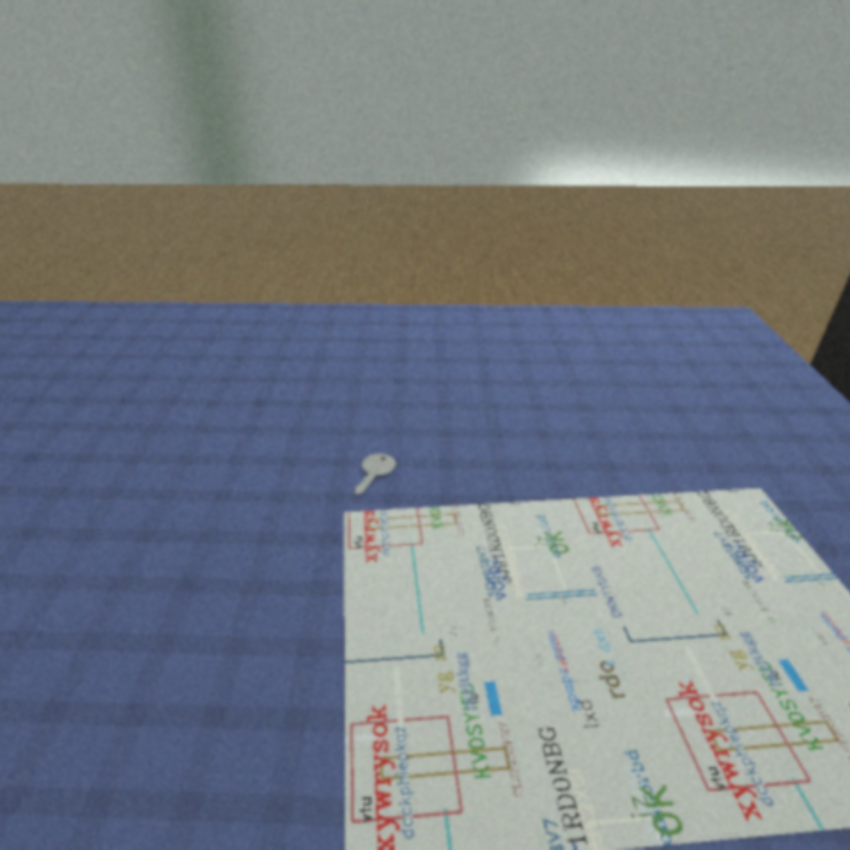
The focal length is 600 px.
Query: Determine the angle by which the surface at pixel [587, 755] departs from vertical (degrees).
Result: 90
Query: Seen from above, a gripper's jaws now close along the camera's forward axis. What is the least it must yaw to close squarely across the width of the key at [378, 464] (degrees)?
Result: 76
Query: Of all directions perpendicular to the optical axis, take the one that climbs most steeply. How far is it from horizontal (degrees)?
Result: 55
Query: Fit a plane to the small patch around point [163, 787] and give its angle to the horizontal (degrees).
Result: 0
